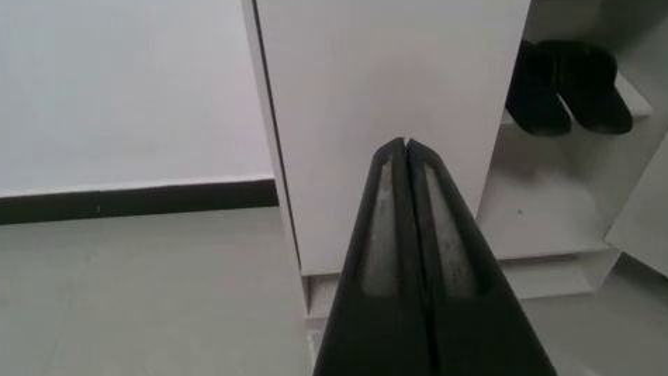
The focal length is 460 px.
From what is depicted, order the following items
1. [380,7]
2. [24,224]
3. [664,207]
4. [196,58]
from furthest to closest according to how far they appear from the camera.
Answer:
1. [24,224]
2. [196,58]
3. [664,207]
4. [380,7]

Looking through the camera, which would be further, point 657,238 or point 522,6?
point 657,238

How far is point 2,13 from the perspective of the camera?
0.69 meters

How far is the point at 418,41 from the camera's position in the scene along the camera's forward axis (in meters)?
0.44

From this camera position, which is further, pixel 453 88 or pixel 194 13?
pixel 194 13

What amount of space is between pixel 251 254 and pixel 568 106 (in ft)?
2.06

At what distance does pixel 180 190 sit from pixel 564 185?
0.74m

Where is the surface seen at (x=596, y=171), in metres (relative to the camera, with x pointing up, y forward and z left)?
(0.029, 0.758, -0.455)

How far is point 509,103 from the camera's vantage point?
617 millimetres

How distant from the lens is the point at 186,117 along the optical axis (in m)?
0.84

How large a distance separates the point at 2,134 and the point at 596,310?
1121 mm

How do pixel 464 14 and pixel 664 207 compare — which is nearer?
pixel 464 14

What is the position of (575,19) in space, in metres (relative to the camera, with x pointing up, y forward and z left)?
(0.281, 0.722, -0.402)

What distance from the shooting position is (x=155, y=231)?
0.97 metres

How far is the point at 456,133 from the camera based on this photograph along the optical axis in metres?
0.53

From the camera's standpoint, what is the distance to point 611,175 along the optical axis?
2.350 ft

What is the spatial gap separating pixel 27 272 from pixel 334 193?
0.70m

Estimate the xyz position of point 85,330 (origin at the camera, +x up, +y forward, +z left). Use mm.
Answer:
(-250, 844, 437)

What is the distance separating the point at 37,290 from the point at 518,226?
889mm

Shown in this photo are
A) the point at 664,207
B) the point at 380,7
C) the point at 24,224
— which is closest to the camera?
the point at 380,7

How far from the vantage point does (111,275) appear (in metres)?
0.91

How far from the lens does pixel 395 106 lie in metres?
0.49

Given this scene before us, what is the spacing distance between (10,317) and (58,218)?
0.671 feet
